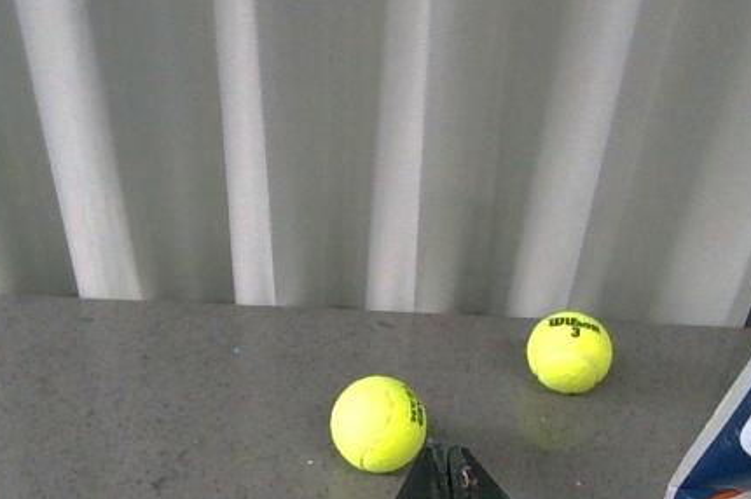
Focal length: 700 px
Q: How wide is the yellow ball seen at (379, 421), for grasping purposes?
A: 2.5 in
